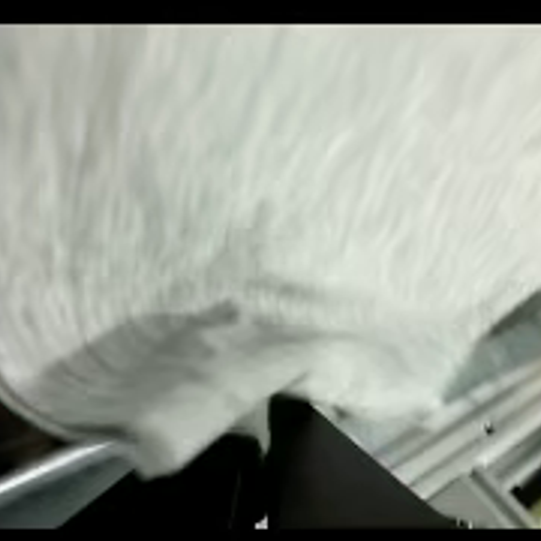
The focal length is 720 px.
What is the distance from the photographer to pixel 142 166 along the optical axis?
10.1 centimetres

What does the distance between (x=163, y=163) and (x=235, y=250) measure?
0.031 metres

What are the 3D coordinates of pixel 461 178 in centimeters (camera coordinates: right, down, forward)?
(4.5, -2.1, 17.0)

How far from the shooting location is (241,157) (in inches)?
4.42

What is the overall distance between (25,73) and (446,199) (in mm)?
115

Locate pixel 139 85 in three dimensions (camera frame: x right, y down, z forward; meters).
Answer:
(-0.017, -0.023, 0.092)

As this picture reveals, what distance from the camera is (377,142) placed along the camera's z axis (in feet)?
0.444

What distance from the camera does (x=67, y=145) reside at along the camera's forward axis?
0.090 m

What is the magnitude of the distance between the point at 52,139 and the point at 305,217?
0.194 ft

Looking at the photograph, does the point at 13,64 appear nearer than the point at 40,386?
Yes

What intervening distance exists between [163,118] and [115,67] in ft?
0.037

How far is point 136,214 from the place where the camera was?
106mm

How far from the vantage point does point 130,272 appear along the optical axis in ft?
0.373

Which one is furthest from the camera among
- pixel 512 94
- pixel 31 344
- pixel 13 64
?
pixel 512 94

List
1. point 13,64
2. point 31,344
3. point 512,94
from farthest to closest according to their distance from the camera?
point 512,94 → point 31,344 → point 13,64

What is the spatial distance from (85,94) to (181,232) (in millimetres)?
33

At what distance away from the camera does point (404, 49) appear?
12.1 cm

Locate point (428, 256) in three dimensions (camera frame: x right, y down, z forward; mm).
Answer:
(41, -4, 190)

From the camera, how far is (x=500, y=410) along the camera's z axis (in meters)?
0.404

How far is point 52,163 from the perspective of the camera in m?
0.090

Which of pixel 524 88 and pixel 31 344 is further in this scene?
pixel 524 88

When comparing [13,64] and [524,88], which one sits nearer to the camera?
[13,64]
